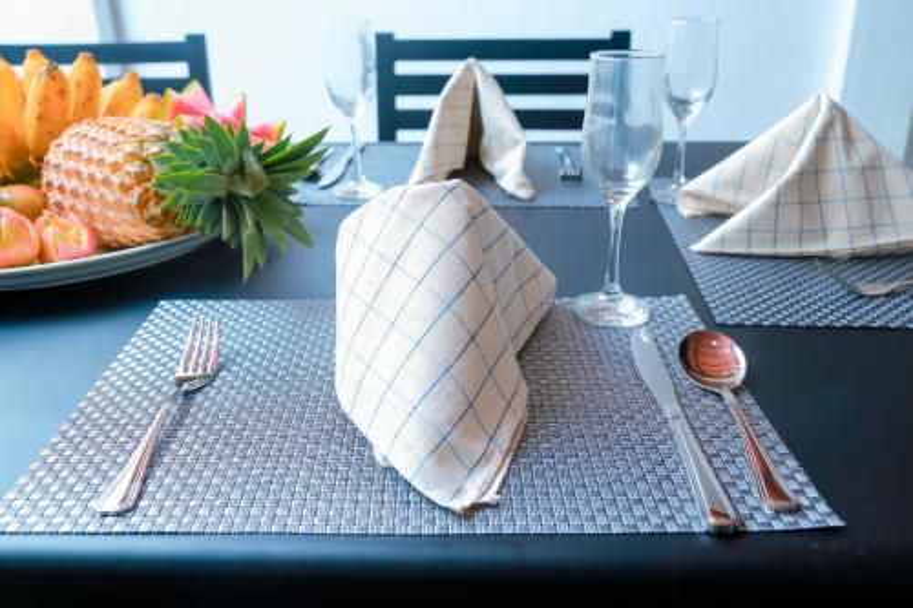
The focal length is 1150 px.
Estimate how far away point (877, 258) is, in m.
1.02
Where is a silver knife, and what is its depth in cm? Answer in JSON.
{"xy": [685, 437], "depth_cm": 75.1}
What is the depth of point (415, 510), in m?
0.71
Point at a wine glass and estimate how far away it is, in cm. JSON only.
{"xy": [621, 161], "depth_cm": 87.2}
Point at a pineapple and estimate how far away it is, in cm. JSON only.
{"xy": [178, 183], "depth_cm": 94.9}
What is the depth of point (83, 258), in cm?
97.4
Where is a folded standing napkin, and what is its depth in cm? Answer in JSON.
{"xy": [435, 335], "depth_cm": 75.9}
